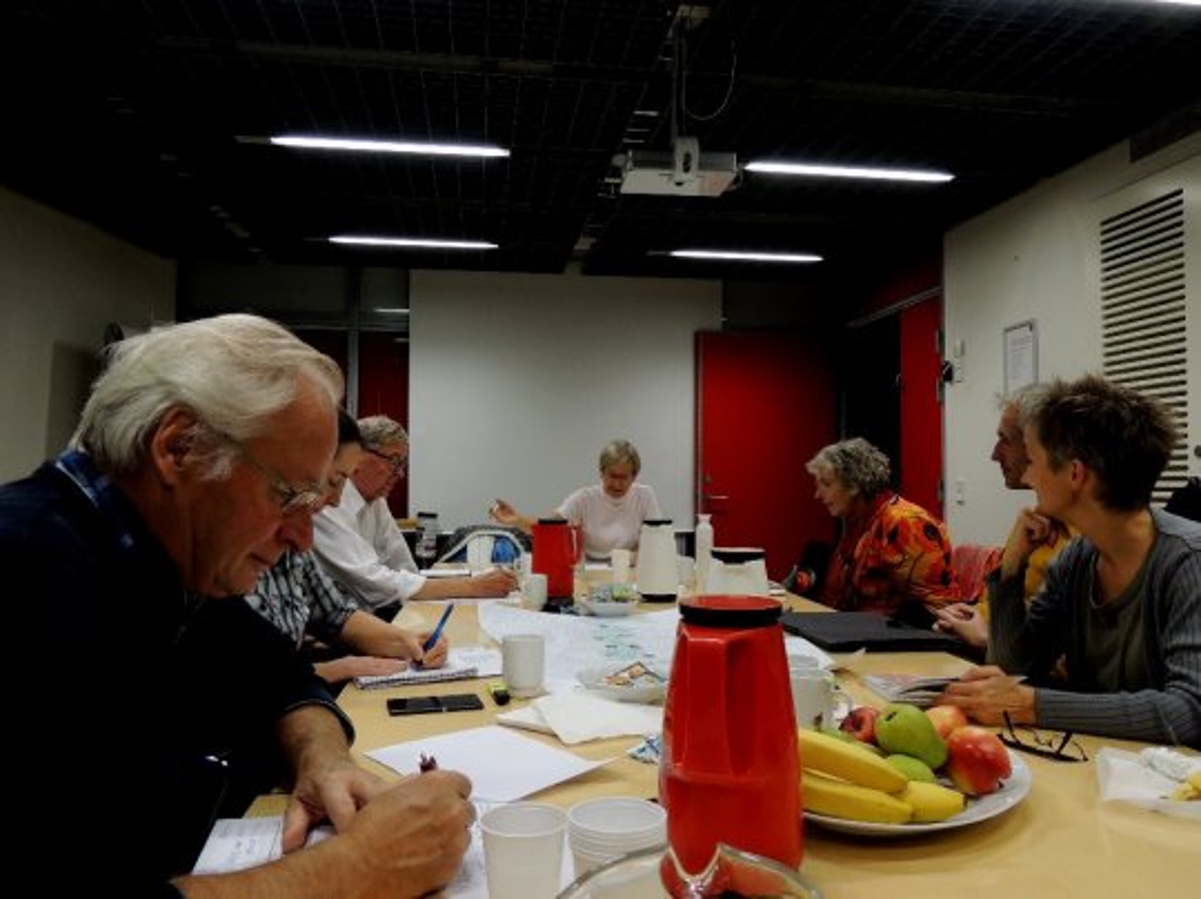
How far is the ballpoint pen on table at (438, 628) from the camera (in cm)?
184.7
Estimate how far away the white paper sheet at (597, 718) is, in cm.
136.9
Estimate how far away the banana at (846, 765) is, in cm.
95.0
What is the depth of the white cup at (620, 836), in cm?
81.4
